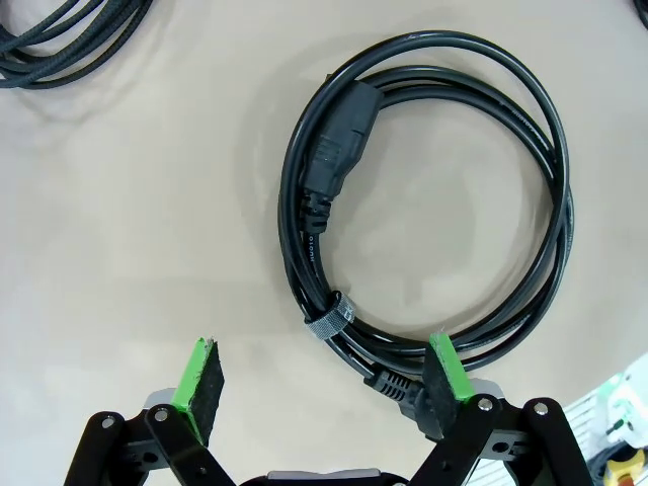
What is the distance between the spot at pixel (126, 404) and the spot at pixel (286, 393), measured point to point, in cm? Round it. approx 10 centimeters
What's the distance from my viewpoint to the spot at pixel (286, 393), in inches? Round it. Maybe 7 inches.
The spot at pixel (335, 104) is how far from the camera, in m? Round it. The depth is 0.13 meters.
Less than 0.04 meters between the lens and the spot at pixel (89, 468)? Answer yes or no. No
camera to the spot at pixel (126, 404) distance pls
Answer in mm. I'd estimate 190 millimeters.
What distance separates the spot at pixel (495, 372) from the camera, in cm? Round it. The depth is 19 centimeters.
